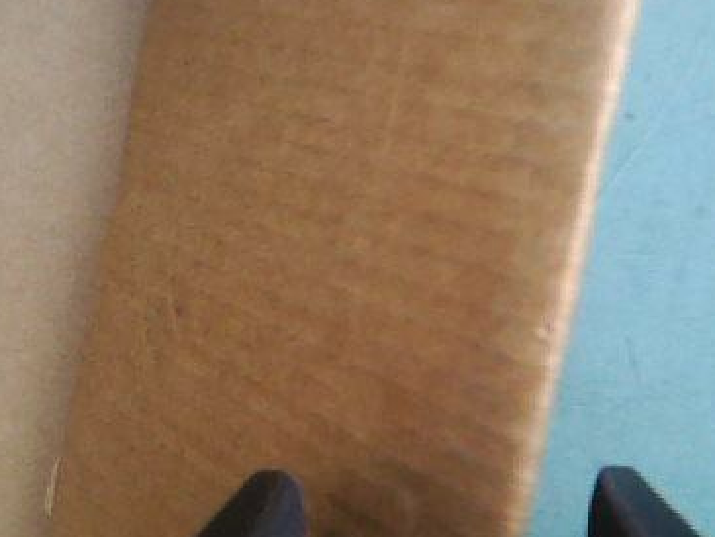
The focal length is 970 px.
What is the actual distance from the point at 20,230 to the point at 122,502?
6.0 cm

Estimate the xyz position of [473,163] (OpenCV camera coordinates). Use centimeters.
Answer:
(1.4, -1.3, 11.6)

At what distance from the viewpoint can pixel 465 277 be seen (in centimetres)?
11.5

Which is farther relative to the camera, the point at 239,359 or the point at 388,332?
the point at 239,359

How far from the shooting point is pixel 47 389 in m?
0.206

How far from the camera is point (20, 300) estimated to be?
0.203 m

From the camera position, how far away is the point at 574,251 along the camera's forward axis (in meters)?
0.104

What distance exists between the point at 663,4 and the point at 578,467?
0.346ft

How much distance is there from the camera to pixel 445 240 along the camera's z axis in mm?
119

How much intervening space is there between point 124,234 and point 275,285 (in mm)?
57

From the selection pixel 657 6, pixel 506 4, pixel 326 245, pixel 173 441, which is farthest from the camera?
pixel 657 6

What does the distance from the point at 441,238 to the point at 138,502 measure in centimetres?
8.9

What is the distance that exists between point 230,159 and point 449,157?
5.4 cm

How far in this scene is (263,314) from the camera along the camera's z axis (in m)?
0.150

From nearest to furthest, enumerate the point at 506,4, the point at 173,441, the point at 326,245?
the point at 506,4 → the point at 326,245 → the point at 173,441

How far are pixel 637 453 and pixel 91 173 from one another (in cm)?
13.5

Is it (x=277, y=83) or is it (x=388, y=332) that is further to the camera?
(x=277, y=83)

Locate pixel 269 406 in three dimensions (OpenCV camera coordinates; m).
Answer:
(-0.013, 0.021, 0.146)

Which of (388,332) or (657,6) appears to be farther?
(657,6)

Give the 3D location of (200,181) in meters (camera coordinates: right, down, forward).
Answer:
(-0.027, -0.015, 0.170)

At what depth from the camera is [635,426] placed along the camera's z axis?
0.219 meters

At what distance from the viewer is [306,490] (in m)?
0.136

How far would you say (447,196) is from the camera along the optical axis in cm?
11.9
